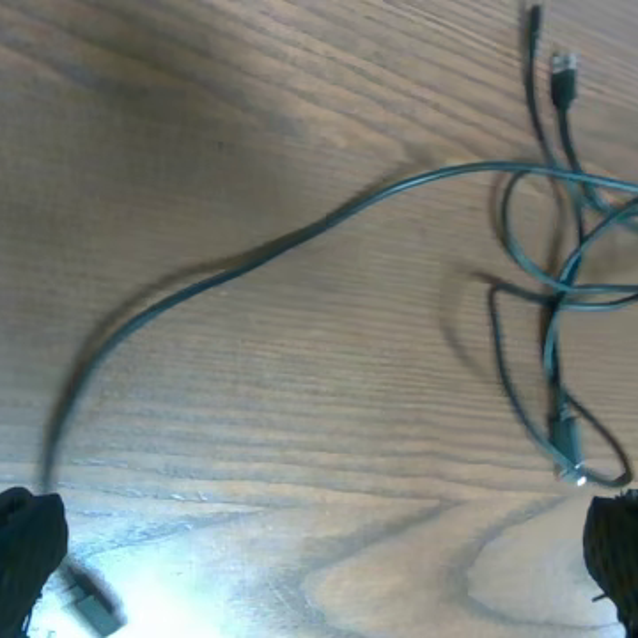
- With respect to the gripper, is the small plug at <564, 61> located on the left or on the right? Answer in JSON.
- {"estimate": "right"}
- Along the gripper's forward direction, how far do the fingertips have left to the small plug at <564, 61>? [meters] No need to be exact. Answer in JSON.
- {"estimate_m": 0.34}
